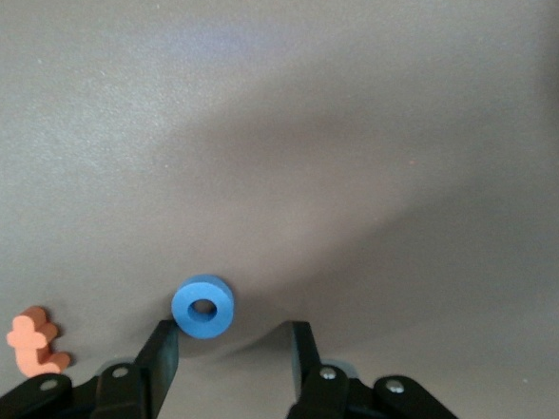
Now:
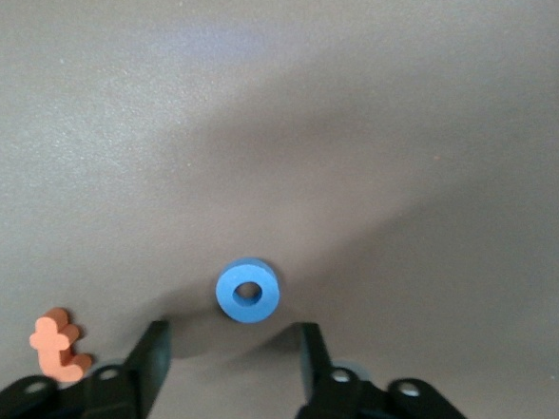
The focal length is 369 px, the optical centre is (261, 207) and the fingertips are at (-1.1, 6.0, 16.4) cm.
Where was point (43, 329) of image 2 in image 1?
[20, 327]
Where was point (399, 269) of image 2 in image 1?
[389, 270]
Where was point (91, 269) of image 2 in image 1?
[69, 268]
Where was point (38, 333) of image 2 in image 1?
[15, 331]
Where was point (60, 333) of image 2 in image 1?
[37, 331]
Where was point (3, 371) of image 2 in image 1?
out of view
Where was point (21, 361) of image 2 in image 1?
out of view
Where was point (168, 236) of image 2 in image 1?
[146, 236]
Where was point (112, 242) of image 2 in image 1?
[90, 242]
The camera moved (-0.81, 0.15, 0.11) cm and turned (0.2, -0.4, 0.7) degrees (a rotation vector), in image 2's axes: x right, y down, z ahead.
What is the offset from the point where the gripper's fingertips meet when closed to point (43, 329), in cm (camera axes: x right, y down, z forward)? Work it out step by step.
In image 1: (20, 327)
Lens distortion: small
Without the rotation = (20, 327) rotated by (-0.2, 0.4, -0.7) degrees = (25, 331)
Disparity in x = 25 − 43 = -18 px
Pixels from centre = 25 − 261 = -236 px
Depth = (focal length × move right − pixels from centre × move ahead) / disparity = (369 × (-0.81) − (-236) × 0.11) / (-18) = (-298.89 − (-25.96)) / (-18) = -272.93 / (-18) = 15.2 cm
Right of the camera = (x − centre x) × depth / focal length = (43 − 261) × 15.2 / 369 = -9.0 cm
Down from the camera = (y − centre y) × depth / focal length = (329 − 207) × 15.2 / 369 = 5.0 cm
Offset = (right, down, depth) − fingertips = (-9.0, 5.0, 15.2) − (-1.1, 6.0, 16.4) = (-7.9, -1.0, -1.2) cm
If I closed now, would that point be between the fingertips? no
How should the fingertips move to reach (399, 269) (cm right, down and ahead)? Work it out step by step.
In image 1: (389, 270)
Lens distortion: small
Without the rotation = (389, 270) rotated by (-0.2, 0.4, -0.7) degrees = (393, 270)
Disparity in x = 393 − 399 = -6 px, too small to triangulate
Depth by eye ≈ 14.9 cm
Right of the camera = (x − centre x) × depth / focal length = (399 − 261) × 14.9 / 369 = 5.6 cm
Down from the camera = (y − centre y) × depth / focal length = (269 − 207) × 14.9 / 369 = 2.5 cm
Offset = (right, down, depth) − fingertips = (5.6, 2.5, 14.9) − (-1.1, 6.0, 16.4) = (6.7, -3.5, -1.5) cm
If I closed now, would that point be between the fingertips? no
